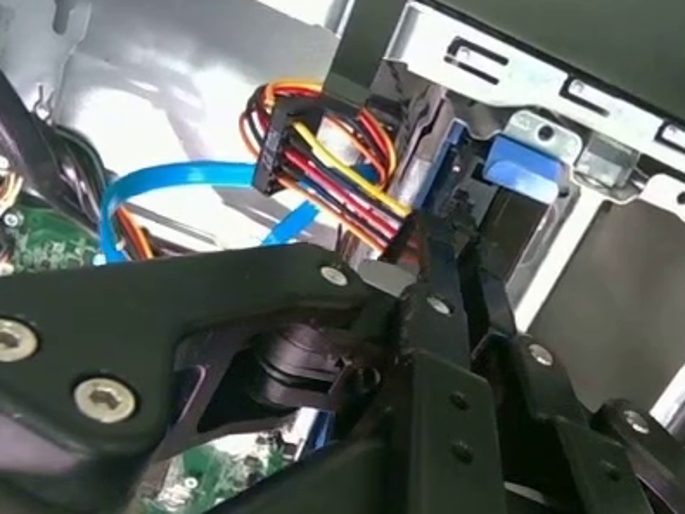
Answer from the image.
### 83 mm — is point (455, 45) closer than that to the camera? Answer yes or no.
no

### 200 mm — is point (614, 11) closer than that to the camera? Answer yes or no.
yes

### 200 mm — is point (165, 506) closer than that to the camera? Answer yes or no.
no

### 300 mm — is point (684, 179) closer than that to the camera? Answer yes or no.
yes

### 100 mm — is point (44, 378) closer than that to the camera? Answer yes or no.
yes

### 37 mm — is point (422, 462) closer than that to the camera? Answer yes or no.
no

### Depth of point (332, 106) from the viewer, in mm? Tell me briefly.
From where the picture was taken, point (332, 106) is about 143 mm away.

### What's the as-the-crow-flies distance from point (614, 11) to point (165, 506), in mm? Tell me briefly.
Point (165, 506) lies at a distance from point (614, 11) of about 344 mm.

